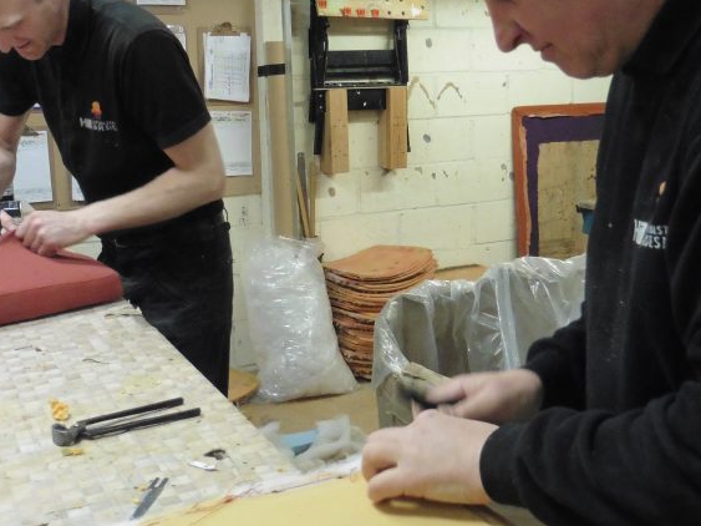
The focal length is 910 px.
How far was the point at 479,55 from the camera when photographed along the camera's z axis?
431cm

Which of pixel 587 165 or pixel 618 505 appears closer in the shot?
pixel 618 505

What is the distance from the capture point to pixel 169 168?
2.20 meters

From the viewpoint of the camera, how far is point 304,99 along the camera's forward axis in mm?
4084

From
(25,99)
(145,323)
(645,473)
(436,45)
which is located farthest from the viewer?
(436,45)

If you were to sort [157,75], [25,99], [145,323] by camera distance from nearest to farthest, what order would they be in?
1. [145,323]
2. [157,75]
3. [25,99]

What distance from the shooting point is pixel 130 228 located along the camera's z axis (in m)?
2.09

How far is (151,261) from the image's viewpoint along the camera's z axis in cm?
221

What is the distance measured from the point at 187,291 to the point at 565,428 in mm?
1602

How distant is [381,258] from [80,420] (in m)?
2.93

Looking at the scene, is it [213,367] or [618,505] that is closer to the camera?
[618,505]

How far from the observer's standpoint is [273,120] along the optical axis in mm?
3966

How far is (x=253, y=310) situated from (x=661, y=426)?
3345 millimetres

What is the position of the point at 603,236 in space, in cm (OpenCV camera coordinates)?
(26, -3, 90)

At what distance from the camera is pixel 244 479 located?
1069mm

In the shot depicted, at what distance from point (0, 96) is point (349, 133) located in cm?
188

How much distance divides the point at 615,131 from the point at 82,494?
71cm

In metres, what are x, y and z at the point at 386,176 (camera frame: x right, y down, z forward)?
(0.17, -0.41, 4.27)

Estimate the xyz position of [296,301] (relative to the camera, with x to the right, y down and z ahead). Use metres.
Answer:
(-0.22, 0.16, 3.92)

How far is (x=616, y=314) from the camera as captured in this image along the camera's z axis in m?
0.87

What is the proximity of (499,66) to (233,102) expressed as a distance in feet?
4.32

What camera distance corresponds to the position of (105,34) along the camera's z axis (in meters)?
2.12

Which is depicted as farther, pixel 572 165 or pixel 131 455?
pixel 572 165
